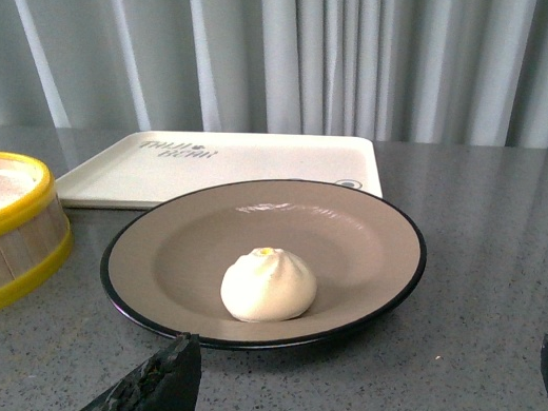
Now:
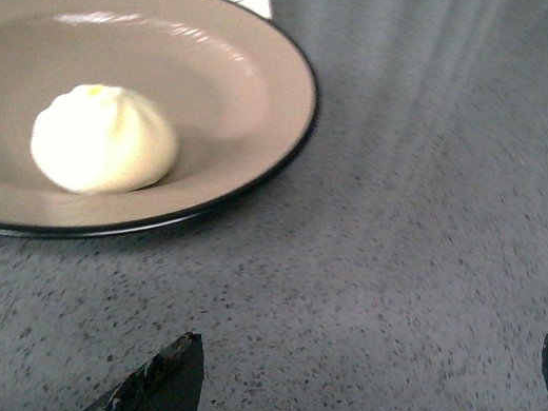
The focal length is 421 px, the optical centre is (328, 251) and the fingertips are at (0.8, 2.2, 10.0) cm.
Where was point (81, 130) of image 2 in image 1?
[255, 276]
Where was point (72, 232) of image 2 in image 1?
[237, 344]
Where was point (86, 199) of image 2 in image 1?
[252, 325]
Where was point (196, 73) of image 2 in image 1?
[328, 239]
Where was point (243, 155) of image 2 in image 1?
[366, 294]
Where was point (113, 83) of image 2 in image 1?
[275, 247]
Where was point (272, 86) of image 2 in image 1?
[386, 245]
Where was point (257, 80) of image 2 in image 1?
[374, 241]
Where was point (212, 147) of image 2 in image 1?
[341, 290]
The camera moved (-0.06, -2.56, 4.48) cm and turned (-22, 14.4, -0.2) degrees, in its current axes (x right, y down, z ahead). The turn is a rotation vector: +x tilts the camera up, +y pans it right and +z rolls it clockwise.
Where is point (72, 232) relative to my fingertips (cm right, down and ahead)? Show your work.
Same point in image 1: (237, 344)
Lens distortion: small
Corrected for the turn = (237, 344) rotated by (22, -14.4, 0.2) degrees = (118, 180)
Parallax in y = 180 - 232 = -52 px
Pixels from centre = 180 - 251 = -71 px
Depth = (focal length * move down - pixels from centre * move ahead) / parallax = (421 * (-2.56) - (-71) * 4.48) / (-52) = (-1077.76 - (-318.08)) / (-52) = -759.68 / (-52) = 14.6 cm
Right of the camera = (x - centre x) * depth / focal length = (72 - 328) * 14.6 / 421 = -8.9 cm
Down from the camera = (y - centre y) * depth / focal length = (232 - 251) * 14.6 / 421 = -0.7 cm
From the fingertips = (right, down, depth) - fingertips = (-8.9, -0.7, 14.6) - (0.8, 2.2, 10.0) = (-9.7, -2.9, 4.6) cm
Would the fingertips close on that exact spot? no
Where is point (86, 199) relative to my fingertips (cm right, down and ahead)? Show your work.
Same point in image 1: (252, 325)
Lens distortion: small
Corrected for the turn = (252, 325) rotated by (22, -14.4, 0.2) degrees = (133, 159)
Parallax in x = 133 - 86 = 47 px
Pixels from centre = 133 - 328 = -195 px
Depth = (focal length * move right - pixels from centre * move ahead) / parallax = (421 * (-0.06) - (-195) * 4.48) / 47 = (-25.26 - (-873.6)) / 47 = 848.34 / 47 = 18.0 cm
Right of the camera = (x - centre x) * depth / focal length = (86 - 328) * 18.0 / 421 = -10.3 cm
Down from the camera = (y - centre y) * depth / focal length = (199 - 251) * 18.0 / 421 = -2.2 cm
From the fingertips = (right, down, depth) - fingertips = (-10.3, -2.2, 18.0) - (0.8, 2.2, 10.0) = (-11.1, -4.4, 8.0) cm
Would the fingertips close on that exact spot? no
